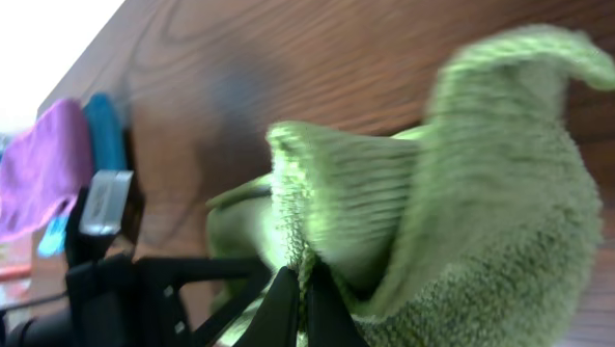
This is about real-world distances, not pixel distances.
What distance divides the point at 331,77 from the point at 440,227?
4.83 inches

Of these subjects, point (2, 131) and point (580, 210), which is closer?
point (580, 210)

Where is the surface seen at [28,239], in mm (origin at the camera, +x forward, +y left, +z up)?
(899, 762, -180)

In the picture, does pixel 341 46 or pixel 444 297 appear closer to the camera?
pixel 444 297

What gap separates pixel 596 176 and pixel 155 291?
0.217m

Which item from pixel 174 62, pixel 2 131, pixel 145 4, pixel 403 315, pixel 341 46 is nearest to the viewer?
pixel 403 315

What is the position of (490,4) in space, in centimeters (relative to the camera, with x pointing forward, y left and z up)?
(14.9, -8.2, 7.6)

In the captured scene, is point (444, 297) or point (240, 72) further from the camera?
point (240, 72)

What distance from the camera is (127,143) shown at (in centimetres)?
40.3

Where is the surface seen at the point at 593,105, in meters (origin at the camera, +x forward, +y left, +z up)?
(0.125, -0.106, 0.025)

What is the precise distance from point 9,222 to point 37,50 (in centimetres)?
37.5

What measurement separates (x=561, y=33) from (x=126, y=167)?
16.43 inches

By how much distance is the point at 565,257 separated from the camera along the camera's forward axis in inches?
4.74

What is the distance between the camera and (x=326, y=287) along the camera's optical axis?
7.8cm

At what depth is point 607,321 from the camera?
0.399 ft

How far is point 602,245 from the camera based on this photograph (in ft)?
0.403

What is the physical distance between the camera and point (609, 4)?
0.405 feet

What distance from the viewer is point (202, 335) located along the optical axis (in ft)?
0.627

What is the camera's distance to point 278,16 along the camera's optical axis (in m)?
0.239

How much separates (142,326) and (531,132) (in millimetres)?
206

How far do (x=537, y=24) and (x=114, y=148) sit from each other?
15.66 inches

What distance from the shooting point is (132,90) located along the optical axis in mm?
402

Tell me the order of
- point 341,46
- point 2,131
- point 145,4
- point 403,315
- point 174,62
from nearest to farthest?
1. point 403,315
2. point 341,46
3. point 174,62
4. point 145,4
5. point 2,131
